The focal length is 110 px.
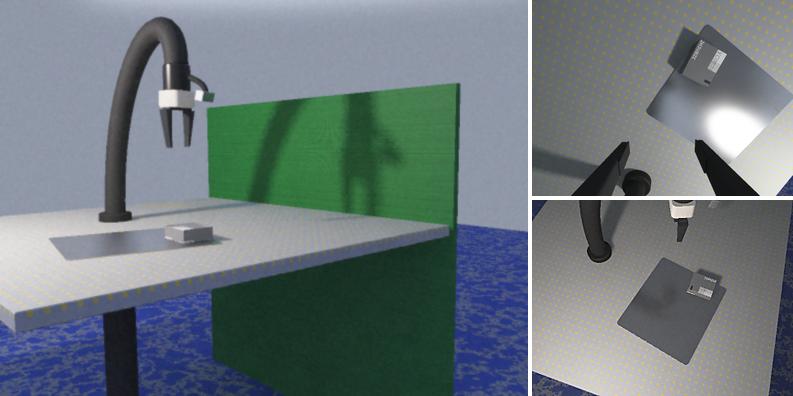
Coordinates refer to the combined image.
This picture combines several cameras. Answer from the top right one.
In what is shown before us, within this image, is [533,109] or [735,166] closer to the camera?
[533,109]

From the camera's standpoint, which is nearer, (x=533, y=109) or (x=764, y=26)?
(x=764, y=26)

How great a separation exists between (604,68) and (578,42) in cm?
8.5

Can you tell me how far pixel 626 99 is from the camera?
0.31 metres

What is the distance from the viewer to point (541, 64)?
0.29 m

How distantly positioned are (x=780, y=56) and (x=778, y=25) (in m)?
0.07

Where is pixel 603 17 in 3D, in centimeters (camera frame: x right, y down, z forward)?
(-13.8, -18.6, 26.4)

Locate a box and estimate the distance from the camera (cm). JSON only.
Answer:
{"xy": [703, 63], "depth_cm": 25.8}

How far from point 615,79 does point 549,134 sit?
263 mm

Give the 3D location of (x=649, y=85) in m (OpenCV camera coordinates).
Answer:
(-0.035, -0.033, 0.301)

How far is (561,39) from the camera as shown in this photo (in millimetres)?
274

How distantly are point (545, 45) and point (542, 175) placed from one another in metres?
0.40

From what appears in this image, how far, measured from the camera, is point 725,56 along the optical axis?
28.3 centimetres

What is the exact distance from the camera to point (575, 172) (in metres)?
0.36

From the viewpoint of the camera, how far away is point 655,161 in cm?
35.5

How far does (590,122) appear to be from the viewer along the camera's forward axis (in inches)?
12.75

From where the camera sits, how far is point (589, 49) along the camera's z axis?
0.28 meters
